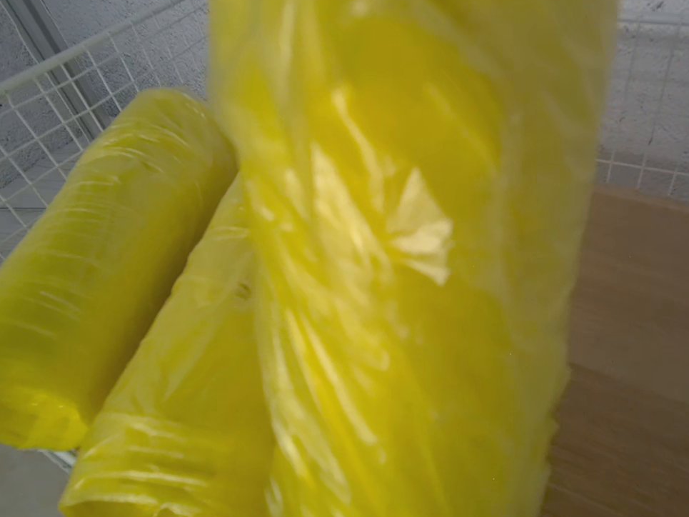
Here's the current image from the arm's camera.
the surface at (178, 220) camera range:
19 cm
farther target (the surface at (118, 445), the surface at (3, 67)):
The surface at (3, 67)
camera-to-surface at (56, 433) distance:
17 cm
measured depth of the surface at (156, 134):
21 cm
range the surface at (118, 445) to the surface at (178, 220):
9 cm
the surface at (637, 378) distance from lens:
15 cm
